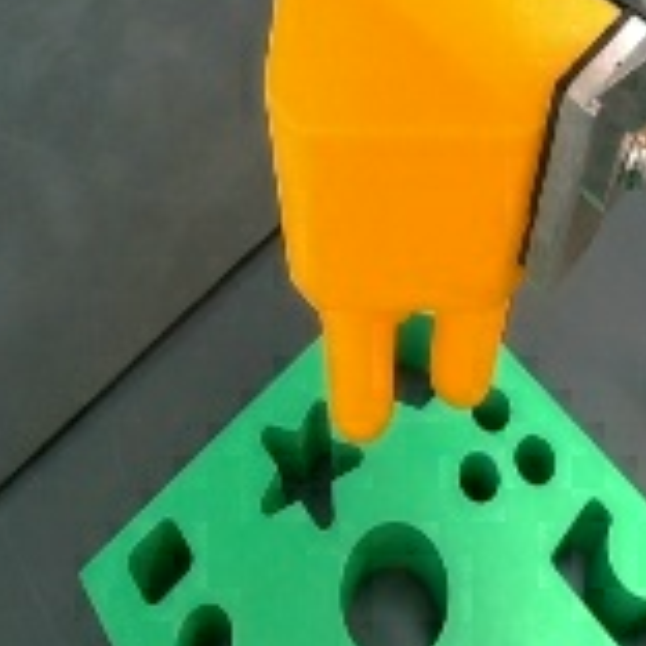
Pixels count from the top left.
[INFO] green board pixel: x=527, y=606
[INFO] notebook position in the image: Not found
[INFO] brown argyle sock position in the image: Not in frame
